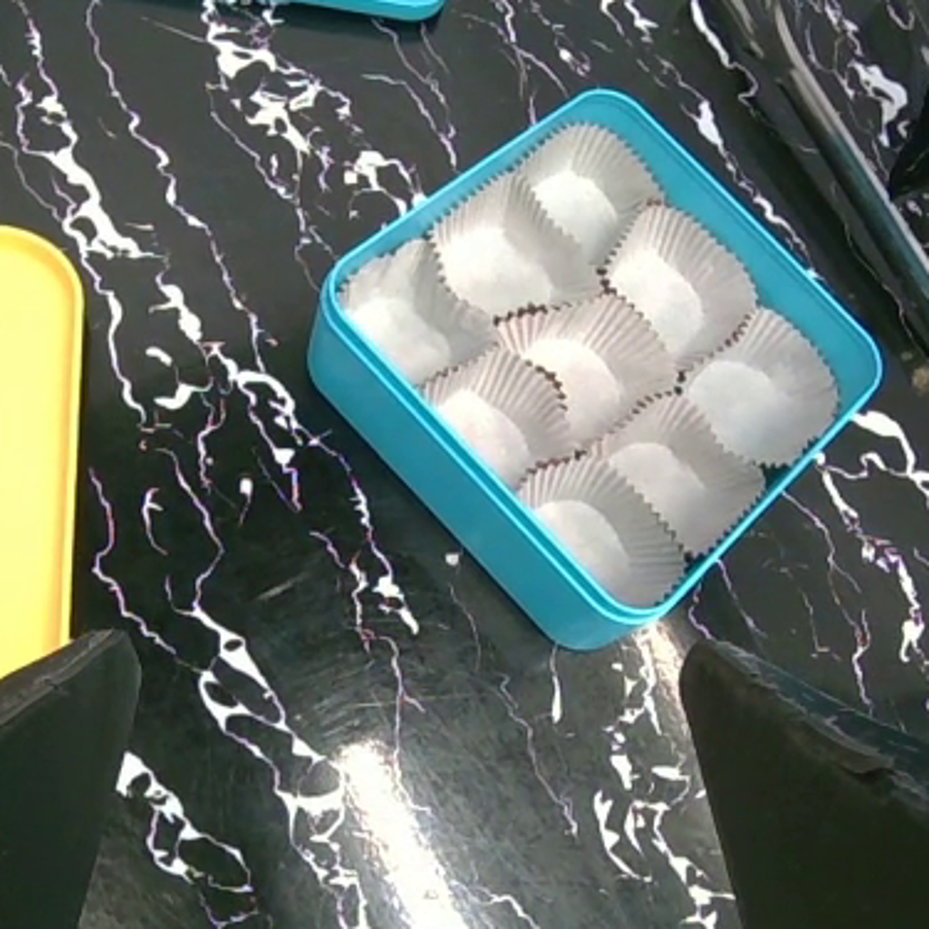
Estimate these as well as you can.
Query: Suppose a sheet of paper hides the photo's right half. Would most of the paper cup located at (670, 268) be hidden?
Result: yes
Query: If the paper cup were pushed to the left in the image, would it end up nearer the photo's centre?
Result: yes
